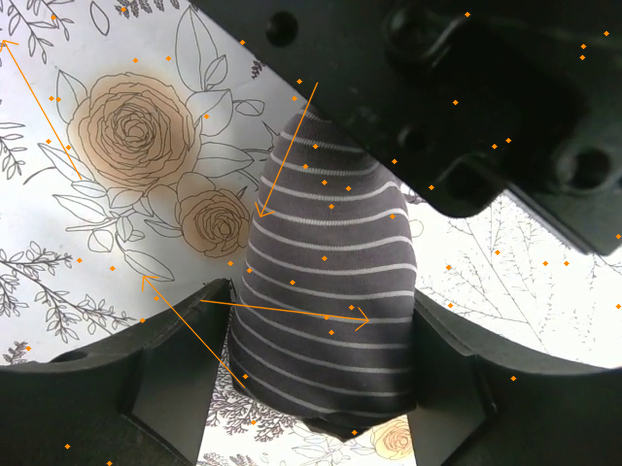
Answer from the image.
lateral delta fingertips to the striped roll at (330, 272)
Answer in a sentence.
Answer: The left/right gap between the gripper fingers and the striped roll at (330, 272) measures 0.007m to the right.
